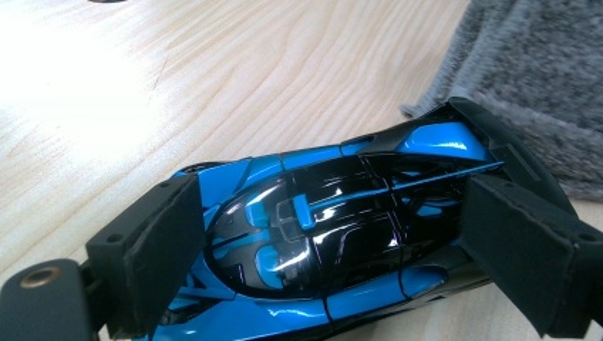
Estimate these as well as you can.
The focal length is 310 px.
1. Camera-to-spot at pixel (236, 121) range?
Maybe 16 centimeters.
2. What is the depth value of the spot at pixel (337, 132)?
About 16 centimeters from the camera.
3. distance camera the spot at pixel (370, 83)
The spot at pixel (370, 83) sits about 18 centimeters away.
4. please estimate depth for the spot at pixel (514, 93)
Depth: 13 centimeters.
